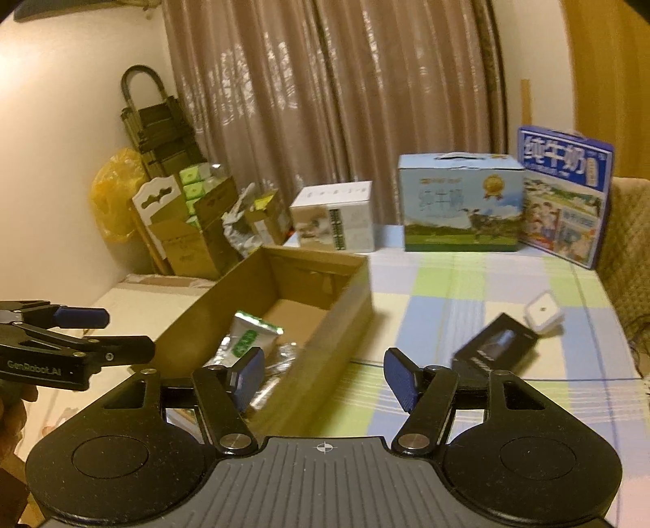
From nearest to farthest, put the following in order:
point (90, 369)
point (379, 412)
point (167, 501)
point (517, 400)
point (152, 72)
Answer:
point (167, 501), point (517, 400), point (90, 369), point (379, 412), point (152, 72)

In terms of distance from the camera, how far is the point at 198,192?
4.631ft

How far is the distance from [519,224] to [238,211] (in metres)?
1.07

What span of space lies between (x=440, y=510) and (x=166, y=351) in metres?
0.44

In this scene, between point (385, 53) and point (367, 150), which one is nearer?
point (385, 53)

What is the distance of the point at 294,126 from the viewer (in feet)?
5.00

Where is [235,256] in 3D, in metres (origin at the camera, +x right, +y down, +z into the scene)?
(-0.427, -0.116, 1.435)

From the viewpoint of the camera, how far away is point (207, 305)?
0.46 metres

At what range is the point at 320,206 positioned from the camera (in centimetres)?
66.5

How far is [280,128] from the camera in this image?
1.56m

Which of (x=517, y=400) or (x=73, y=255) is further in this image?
(x=73, y=255)

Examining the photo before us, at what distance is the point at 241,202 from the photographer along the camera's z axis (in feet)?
4.16

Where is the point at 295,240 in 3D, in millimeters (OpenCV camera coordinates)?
(-76, -109, 821)

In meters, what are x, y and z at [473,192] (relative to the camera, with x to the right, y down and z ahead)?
(0.310, -0.183, 0.557)

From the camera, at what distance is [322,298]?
0.56 meters

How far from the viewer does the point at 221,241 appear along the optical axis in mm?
1321

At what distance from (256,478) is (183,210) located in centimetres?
160.4

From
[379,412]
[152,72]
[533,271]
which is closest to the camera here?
[379,412]

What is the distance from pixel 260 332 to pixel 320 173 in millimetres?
1403

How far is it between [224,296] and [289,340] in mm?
135

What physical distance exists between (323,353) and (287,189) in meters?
1.60

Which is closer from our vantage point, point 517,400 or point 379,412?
point 517,400

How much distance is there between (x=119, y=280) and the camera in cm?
148.8
